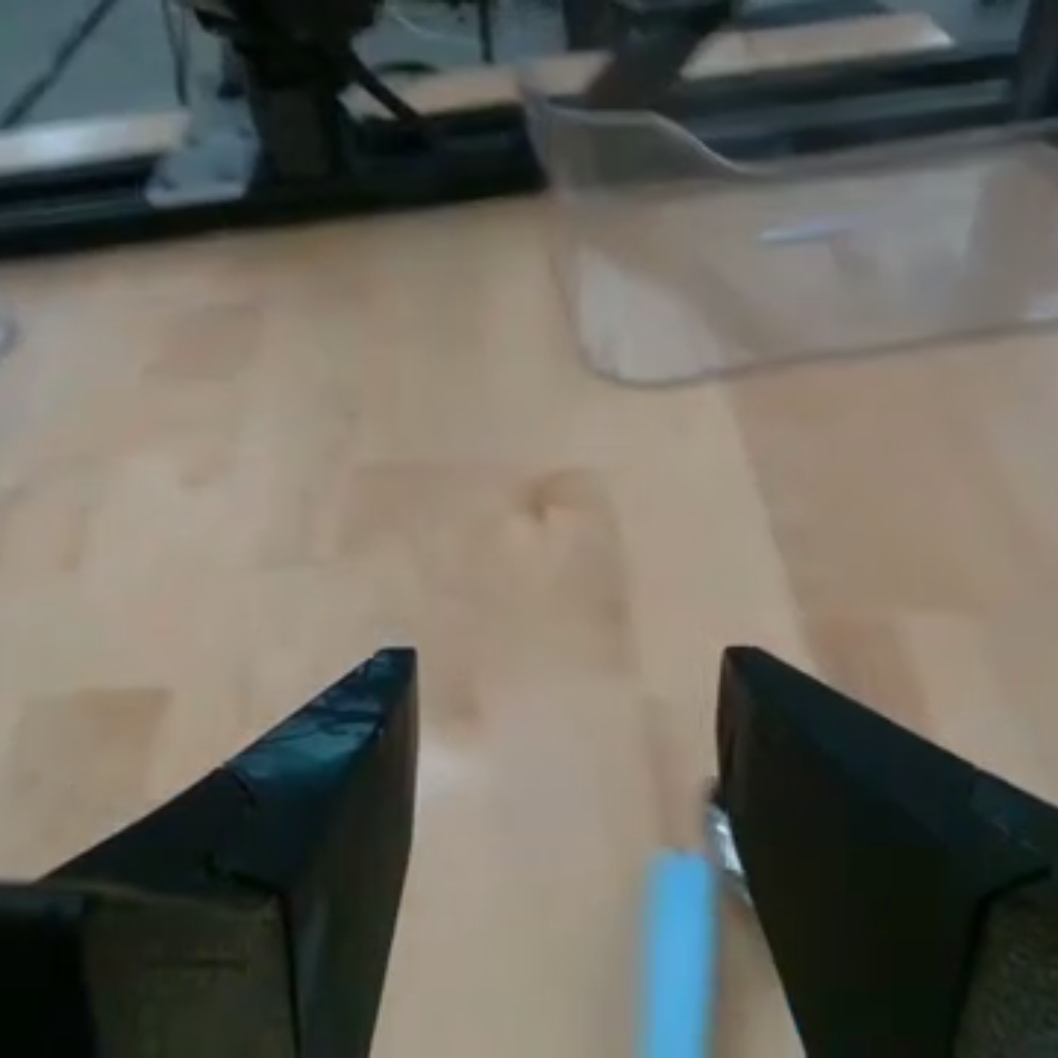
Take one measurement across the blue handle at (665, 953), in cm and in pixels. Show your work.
Real size ≈ 1.6 cm
Endpoints: (638, 952), (714, 956)
Apparent size = √((714 - 638)² + (956 - 952)²) = 76 px
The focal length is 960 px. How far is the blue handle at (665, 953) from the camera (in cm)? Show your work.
Distance = focal length · real size / apparent size = 960 · 1.6 / 76 = 20.2 cm
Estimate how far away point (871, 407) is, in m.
0.34
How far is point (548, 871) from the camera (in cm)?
23.4
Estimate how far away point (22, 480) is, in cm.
37.5
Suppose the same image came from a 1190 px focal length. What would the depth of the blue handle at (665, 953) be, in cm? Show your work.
Distance = focal length · real size / apparent size = 1190 · 1.6 / 76 = 25.1 cm
